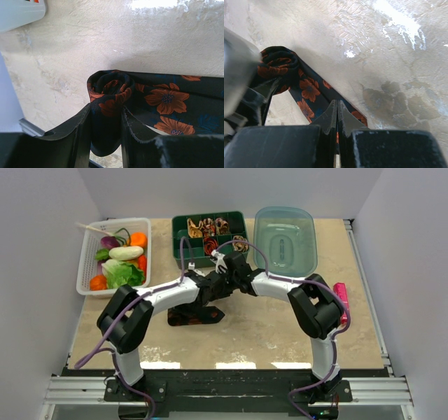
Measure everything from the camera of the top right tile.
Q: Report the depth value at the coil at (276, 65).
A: 20.1 cm
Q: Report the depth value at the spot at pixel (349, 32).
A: 17.2 cm
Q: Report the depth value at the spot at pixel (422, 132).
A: 3.4 cm
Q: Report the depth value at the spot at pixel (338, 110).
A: 11.8 cm
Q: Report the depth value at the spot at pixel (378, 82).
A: 16.0 cm
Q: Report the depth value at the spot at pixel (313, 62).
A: 21.5 cm
